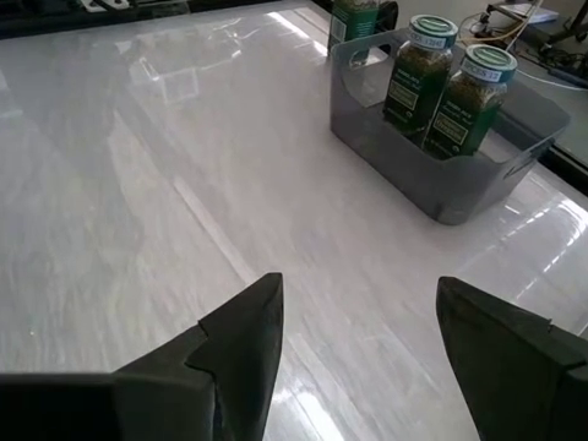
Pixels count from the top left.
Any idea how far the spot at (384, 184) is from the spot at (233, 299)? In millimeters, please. Roughly 305 mm
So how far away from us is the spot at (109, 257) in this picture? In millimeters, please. Roughly 298 mm
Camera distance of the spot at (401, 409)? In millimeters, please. Roughly 240 mm
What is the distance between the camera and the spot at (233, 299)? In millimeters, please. Roughly 88 mm
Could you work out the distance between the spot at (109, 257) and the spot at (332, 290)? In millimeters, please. Roughly 164 mm
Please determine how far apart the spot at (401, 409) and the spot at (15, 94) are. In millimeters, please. Roughly 457 mm
